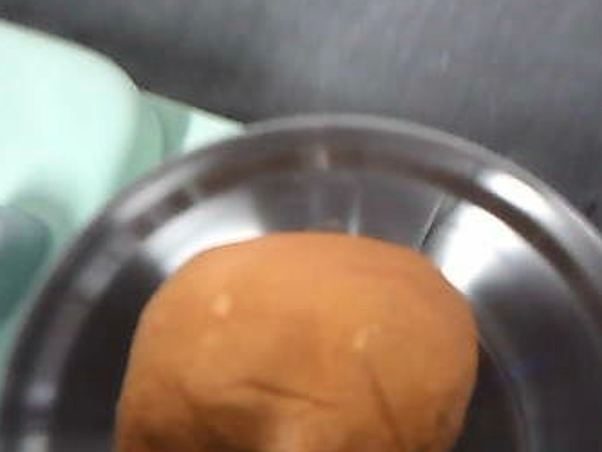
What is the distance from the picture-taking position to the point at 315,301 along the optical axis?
0.100 metres

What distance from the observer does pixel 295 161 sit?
0.191m

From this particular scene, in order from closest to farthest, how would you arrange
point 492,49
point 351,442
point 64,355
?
point 351,442 → point 64,355 → point 492,49

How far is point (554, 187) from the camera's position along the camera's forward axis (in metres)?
0.331

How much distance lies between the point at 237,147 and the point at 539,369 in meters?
0.086

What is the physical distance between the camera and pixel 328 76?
352 mm

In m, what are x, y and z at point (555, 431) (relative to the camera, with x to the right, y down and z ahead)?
(0.058, 0.046, 0.184)

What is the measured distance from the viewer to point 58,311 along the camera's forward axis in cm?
18.3

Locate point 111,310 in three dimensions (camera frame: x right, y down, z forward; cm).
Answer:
(-4.5, 2.0, 18.8)

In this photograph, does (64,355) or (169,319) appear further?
(64,355)

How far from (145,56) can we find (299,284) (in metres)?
0.278

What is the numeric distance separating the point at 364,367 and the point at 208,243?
100 millimetres

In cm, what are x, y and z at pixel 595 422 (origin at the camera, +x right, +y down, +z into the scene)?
(6.5, 4.3, 17.9)

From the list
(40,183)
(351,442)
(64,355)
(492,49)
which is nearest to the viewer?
(351,442)

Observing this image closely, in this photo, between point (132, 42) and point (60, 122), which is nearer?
point (60, 122)

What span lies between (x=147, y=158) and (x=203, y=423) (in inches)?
7.01

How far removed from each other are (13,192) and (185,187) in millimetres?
83

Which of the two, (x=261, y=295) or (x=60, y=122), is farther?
(x=60, y=122)

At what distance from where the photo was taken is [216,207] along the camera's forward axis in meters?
0.190

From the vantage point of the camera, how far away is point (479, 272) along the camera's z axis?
184 millimetres

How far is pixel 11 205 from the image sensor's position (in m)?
0.245

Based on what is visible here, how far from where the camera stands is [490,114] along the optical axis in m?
0.341

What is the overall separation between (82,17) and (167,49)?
4.2 cm
